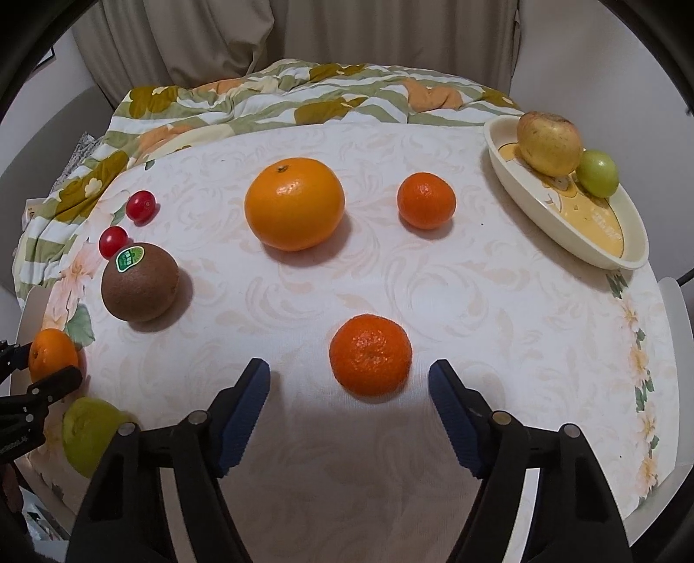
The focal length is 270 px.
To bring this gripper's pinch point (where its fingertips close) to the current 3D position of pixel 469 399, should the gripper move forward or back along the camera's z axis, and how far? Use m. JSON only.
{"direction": "back", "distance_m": 0.048}

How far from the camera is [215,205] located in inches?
7.40

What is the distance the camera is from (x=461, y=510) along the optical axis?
9.0 cm

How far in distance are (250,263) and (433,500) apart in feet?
0.555

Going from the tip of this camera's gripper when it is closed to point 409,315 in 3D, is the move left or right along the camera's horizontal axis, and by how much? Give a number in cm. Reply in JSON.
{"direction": "right", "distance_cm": 3.2}

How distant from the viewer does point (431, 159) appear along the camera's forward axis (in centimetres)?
20.3

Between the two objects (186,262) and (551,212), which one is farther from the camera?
(186,262)

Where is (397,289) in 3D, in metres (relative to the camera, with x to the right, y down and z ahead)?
(0.028, -0.004, 0.147)

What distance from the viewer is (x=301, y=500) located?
0.322 feet

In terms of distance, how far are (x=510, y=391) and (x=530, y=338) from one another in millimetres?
35

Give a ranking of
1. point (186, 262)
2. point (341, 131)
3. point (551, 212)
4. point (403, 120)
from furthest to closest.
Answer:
point (403, 120), point (341, 131), point (186, 262), point (551, 212)

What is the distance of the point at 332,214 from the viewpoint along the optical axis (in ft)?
0.454

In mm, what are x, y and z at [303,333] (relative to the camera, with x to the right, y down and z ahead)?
(-23, 20, 138)

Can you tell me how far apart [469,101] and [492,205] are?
0.785 meters

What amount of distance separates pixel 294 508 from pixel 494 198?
0.246 metres

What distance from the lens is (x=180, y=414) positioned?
118mm

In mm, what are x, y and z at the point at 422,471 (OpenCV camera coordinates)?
(35, 83, 103)

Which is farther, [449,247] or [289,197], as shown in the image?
[449,247]

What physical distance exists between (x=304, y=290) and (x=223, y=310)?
0.165ft

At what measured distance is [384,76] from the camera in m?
0.712

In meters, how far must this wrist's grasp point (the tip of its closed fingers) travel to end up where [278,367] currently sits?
0.036

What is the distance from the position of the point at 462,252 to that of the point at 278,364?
5.06 inches

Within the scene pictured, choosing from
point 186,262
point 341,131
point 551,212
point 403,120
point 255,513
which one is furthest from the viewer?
point 403,120

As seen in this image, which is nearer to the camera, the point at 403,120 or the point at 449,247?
the point at 449,247

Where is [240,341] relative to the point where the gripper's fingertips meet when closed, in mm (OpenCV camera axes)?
(-60, -11, 8)

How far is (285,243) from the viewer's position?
14.0 cm

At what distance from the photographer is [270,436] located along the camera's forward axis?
11.4 cm
